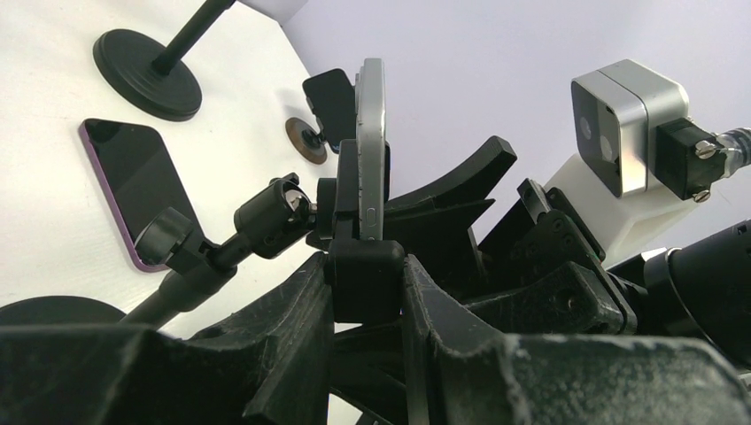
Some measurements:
Should a stitched panorama frame go on the left or right edge to reveal more space on the purple-edged phone's side of the gripper? -> left
When packing items in order from the camera's right side to its left side, would the gripper be packed after the purple-edged phone? -> no
